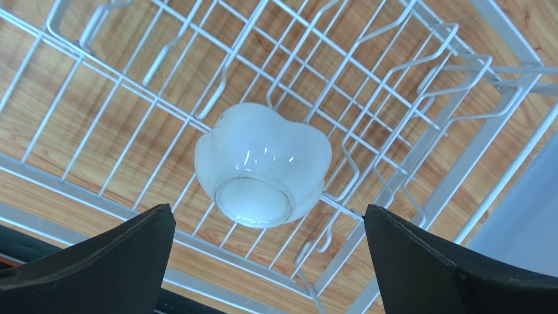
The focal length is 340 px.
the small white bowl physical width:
9.1 cm
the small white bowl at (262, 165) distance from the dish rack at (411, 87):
21.6 cm
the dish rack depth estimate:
33.8 cm
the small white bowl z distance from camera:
20.1 cm
